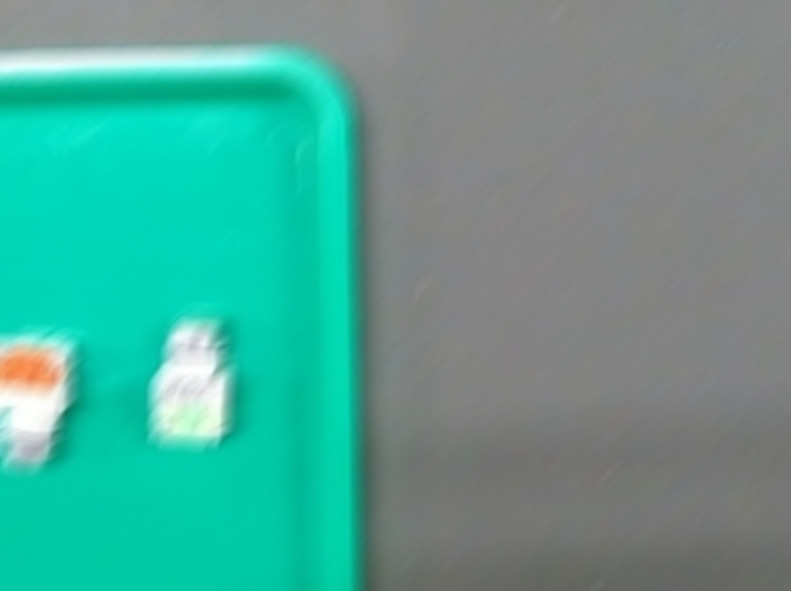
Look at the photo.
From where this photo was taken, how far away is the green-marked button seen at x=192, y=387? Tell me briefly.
From the viewpoint of this photo, the green-marked button seen at x=192, y=387 is 542 millimetres away.
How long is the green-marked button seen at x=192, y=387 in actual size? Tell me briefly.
In real life, the green-marked button seen at x=192, y=387 is about 62 millimetres long.
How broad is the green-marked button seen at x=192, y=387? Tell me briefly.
The real width of the green-marked button seen at x=192, y=387 is roughly 38 millimetres.
